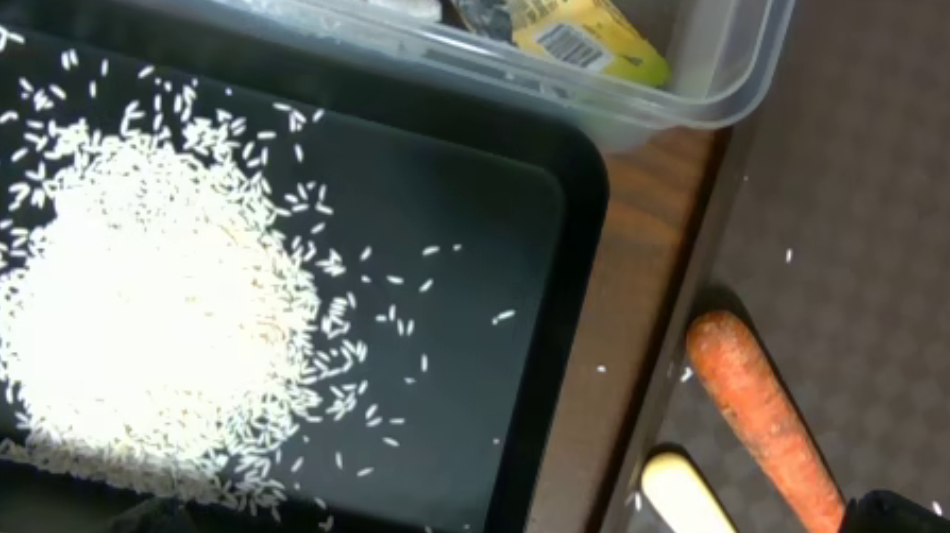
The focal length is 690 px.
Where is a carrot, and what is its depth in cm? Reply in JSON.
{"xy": [730, 359], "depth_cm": 27.3}
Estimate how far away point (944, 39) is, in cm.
30.6
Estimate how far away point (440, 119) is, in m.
0.273
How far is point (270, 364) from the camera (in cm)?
27.6
